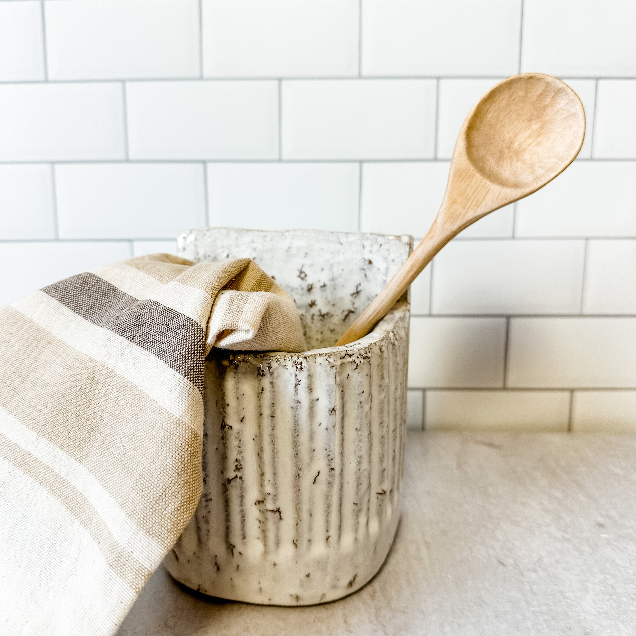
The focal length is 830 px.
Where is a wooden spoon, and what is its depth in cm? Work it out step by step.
Position in the image: (492, 168)
Endpoints: (343, 344), (565, 84)
Apparent size = sqrt((565 - 343)^2 + (344 - 84)^2) = 342 px
Physical size: about 20.2 cm
Depth = focal length * physical size / apparent size = 830 * 20.2 / 342 = 49.0 cm
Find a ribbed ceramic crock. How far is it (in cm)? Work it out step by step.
Position in the image: (302, 461)
Endpoints: (251, 602), (383, 238)
Apparent size = sqrt((383 - 251)^2 + (602 - 238)^2) = 387 px
Physical size: about 21.6 cm
Depth = focal length * physical size / apparent size = 830 * 21.6 / 387 = 46.3 cm
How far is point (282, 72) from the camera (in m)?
0.67
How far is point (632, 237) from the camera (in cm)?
69.7
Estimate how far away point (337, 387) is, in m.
0.44
